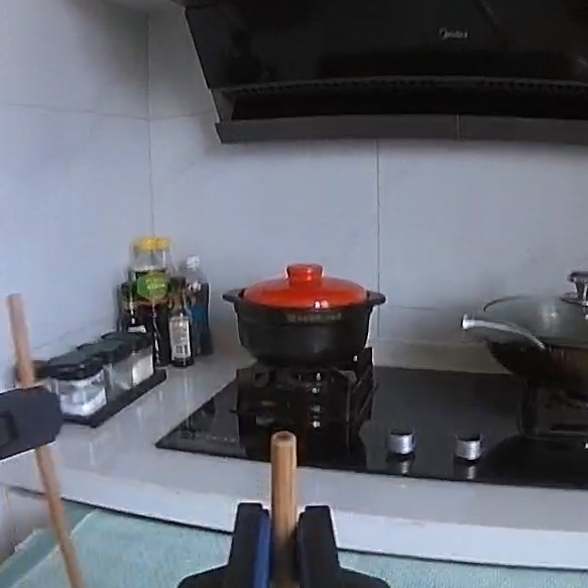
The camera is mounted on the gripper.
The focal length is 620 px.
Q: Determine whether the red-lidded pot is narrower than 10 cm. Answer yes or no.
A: no
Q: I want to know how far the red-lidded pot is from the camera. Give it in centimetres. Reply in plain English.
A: I'd say 89.6 cm.
